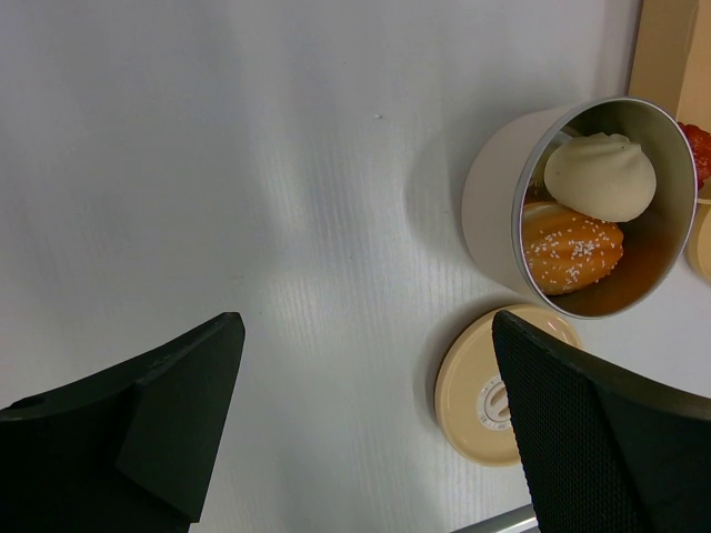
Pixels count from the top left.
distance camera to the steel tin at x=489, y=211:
233 millimetres
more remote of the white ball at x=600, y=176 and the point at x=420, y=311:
the point at x=420, y=311
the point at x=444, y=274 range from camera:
274 millimetres
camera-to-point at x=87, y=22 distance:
195 millimetres
